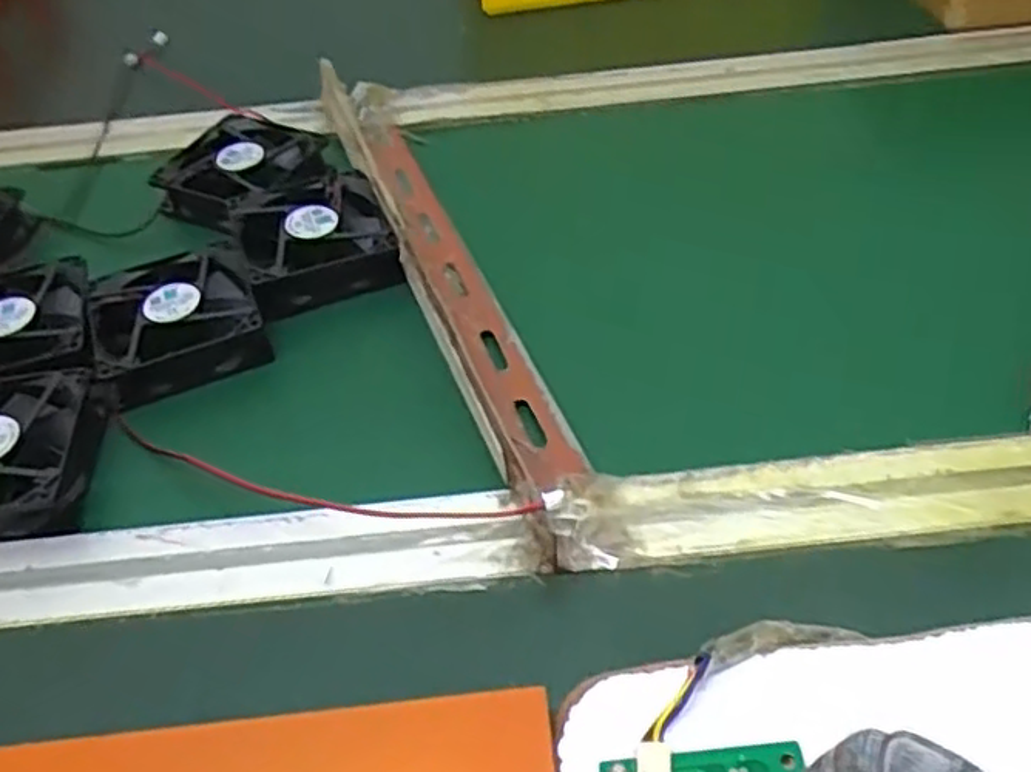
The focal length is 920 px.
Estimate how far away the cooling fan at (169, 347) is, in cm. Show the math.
Endpoints: (92, 350), (254, 296)
Actual size ~ 8.9 cm
Size in the image = sqrt((254 - 92)**2 + (350 - 296)**2) = 171 px
Depth = focal length * actual size / size in the image = 920 * 8.9 / 171 = 47.9 cm
